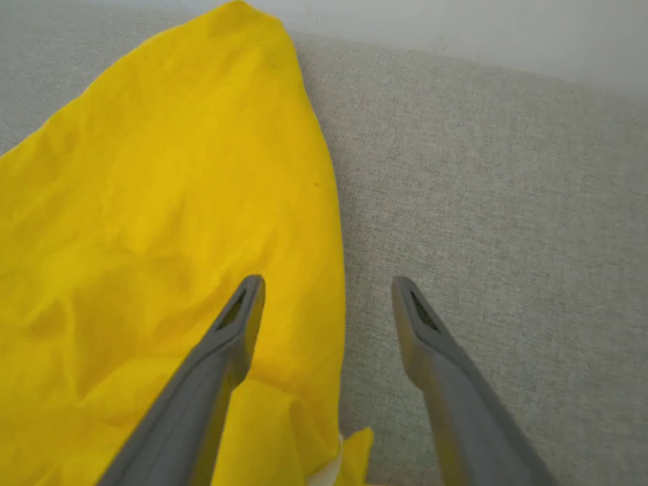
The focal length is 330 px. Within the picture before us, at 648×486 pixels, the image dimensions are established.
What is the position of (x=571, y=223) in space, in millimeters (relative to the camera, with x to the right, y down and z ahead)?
(128, -10, 169)

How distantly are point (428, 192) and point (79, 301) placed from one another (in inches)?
6.63

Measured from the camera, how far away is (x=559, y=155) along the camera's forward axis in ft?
0.627

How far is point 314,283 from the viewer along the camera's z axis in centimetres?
13.3

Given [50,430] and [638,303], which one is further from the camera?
[638,303]

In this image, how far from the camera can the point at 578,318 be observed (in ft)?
0.485

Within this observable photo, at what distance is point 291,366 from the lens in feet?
0.407

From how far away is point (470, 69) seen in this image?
231mm

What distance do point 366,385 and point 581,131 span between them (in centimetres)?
20.1

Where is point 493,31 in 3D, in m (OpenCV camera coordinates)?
(0.162, -0.202, 0.311)

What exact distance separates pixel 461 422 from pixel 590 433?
11.3cm

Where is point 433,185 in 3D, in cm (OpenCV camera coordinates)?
(5.9, -3.1, 18.0)

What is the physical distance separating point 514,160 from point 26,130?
0.295 metres

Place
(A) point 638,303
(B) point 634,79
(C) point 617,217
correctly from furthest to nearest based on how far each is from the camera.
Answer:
1. (B) point 634,79
2. (C) point 617,217
3. (A) point 638,303

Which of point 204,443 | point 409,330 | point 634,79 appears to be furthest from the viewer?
point 634,79

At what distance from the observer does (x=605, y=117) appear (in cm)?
20.8

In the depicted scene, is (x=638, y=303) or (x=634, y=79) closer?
(x=638, y=303)

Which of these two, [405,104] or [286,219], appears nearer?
[286,219]

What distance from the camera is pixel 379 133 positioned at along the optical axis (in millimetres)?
198

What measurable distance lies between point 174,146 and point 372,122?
0.370 ft

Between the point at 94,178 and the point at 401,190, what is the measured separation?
0.524 ft

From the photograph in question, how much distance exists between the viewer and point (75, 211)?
0.163 metres

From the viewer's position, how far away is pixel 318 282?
0.134m
